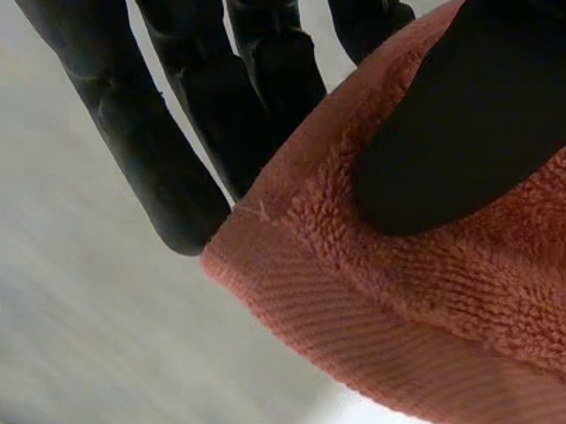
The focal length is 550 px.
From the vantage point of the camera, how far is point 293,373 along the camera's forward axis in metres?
0.58

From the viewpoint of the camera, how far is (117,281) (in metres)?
0.55

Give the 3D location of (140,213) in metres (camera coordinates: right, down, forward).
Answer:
(-0.136, 0.002, 0.548)

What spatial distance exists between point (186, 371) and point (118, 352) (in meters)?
0.07

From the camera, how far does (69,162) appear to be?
1.764ft

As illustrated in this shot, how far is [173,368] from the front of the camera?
0.56m

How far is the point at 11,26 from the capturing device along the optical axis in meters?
0.53

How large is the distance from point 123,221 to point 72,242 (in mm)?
50

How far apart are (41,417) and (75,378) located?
4.9 centimetres

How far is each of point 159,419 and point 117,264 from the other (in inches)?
6.42

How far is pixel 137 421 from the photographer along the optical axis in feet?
1.83

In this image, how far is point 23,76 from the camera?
529mm

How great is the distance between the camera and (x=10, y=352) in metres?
0.54

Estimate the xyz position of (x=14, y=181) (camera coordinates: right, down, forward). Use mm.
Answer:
(-243, -27, 532)

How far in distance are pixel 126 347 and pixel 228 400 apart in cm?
11.7

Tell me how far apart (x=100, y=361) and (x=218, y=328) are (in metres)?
0.12

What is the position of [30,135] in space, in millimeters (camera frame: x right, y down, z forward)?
(-228, -68, 532)

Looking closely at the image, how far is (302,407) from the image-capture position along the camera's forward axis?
0.58m
